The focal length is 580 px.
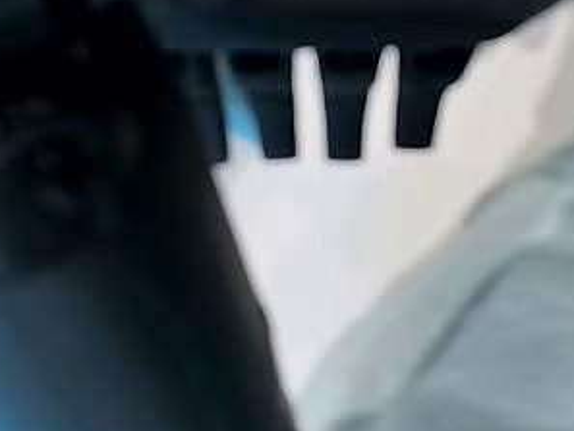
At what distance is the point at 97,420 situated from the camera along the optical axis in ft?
0.251

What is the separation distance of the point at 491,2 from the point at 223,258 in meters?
0.049

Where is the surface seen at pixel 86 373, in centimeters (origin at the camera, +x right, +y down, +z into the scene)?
(-2.3, 1.8, 7.2)

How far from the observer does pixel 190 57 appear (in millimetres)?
88

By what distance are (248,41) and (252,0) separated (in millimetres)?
11

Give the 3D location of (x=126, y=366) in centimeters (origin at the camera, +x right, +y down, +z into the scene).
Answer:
(-1.9, 1.7, 7.2)

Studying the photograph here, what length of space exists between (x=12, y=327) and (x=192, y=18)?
4.0 cm

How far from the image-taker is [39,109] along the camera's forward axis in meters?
0.058

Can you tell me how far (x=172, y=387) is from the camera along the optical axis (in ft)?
0.251

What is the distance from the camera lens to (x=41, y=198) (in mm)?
60

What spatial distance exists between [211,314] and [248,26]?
0.037 m

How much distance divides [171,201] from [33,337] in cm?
2.1

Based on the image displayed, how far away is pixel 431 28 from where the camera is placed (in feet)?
0.243

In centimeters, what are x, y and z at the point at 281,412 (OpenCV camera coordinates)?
(-0.1, 3.1, 9.8)

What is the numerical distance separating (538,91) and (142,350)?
0.262 m

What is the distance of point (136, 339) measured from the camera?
7.1 cm

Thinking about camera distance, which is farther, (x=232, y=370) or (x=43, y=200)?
(x=232, y=370)

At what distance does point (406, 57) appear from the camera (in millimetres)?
110

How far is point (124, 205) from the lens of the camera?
6.5 cm
